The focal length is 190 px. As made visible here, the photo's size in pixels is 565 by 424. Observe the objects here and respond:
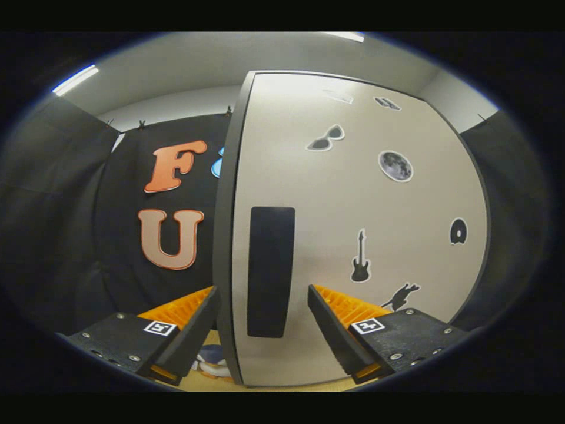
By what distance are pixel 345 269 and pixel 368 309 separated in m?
0.079

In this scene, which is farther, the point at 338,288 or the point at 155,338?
the point at 338,288

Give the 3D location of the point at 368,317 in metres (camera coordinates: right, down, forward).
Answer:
(0.053, 0.069, 0.087)

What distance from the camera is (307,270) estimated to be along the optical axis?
0.173 metres

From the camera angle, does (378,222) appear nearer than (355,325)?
No

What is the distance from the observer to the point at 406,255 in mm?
177

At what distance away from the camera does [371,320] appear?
76mm

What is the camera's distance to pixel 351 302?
0.359 feet

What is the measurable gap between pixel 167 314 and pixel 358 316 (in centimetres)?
11.7

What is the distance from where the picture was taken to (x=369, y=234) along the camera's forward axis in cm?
18.1

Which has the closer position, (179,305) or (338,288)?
(179,305)

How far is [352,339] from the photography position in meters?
0.067

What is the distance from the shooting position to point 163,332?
0.058 m

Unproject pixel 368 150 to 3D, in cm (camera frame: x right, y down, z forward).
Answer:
(10.6, -8.4, 20.1)

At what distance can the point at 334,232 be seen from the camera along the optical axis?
18.0 centimetres

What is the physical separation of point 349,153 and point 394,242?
0.407ft

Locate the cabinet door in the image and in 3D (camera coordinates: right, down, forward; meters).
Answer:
[355,236], at (0.075, 0.028, 0.180)
